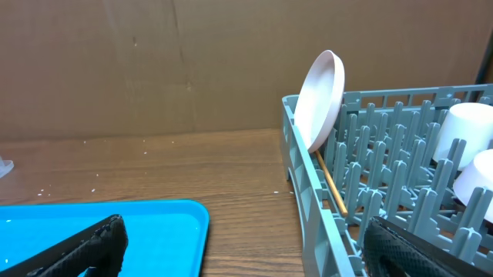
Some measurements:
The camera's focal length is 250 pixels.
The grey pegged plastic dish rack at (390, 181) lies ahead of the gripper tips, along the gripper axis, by 18.3 cm.
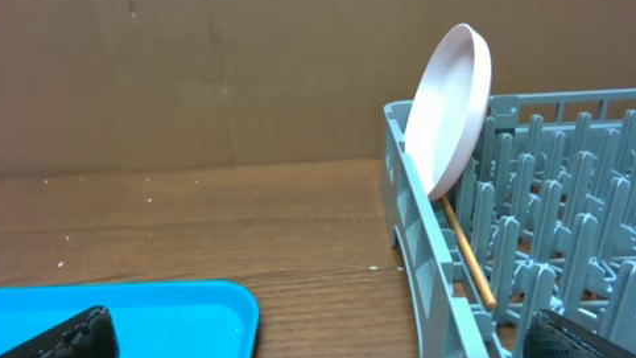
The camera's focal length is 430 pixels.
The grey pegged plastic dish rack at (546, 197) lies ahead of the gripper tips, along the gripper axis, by 23.7 cm.
